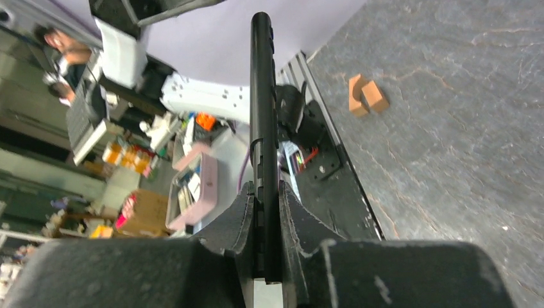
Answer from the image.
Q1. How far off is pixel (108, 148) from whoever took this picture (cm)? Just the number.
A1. 413.1

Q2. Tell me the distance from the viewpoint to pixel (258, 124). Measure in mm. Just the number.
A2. 133

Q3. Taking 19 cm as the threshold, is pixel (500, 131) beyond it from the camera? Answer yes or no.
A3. yes

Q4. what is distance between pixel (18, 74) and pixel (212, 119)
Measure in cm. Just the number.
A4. 429.6

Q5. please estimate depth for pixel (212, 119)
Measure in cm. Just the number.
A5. 91.7

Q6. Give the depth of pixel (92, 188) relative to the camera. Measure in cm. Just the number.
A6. 446.6

